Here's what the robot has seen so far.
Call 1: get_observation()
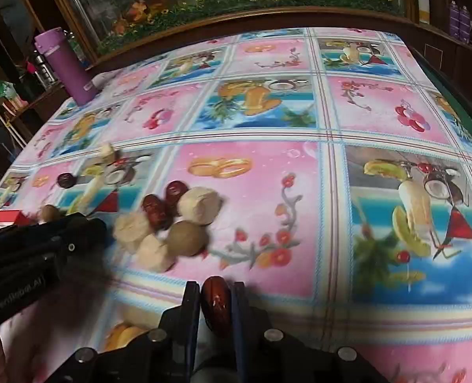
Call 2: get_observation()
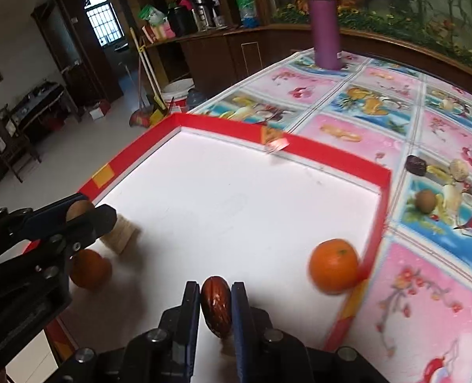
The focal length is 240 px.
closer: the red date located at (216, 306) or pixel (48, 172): The red date located at (216, 306).
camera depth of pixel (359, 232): 0.172 meters.
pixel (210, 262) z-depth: 0.170 meters.
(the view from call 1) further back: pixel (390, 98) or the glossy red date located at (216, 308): Pixel (390, 98).
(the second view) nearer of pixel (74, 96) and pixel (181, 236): Pixel (181, 236).
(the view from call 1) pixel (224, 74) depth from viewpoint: 0.331 meters.
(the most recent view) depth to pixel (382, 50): 0.874 meters.
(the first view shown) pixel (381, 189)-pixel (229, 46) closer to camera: Pixel (381, 189).
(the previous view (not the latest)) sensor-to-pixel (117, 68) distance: 1.167 meters.
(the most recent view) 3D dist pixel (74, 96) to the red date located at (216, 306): 4.341 meters.
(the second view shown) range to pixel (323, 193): 0.206 meters.
